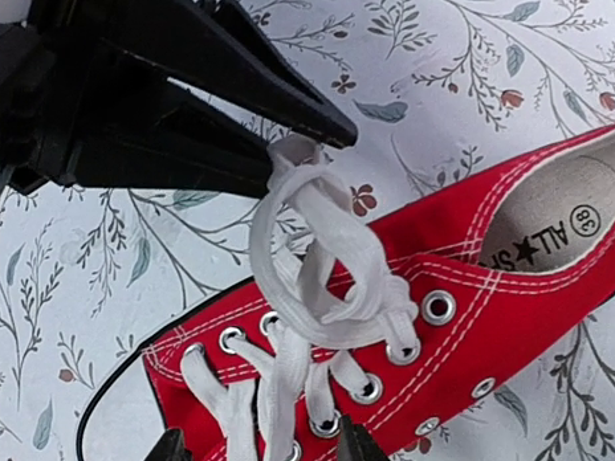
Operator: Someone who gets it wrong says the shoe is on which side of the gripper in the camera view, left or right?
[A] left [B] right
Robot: [A] left
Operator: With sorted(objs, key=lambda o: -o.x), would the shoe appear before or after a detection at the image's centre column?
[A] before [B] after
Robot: [A] before
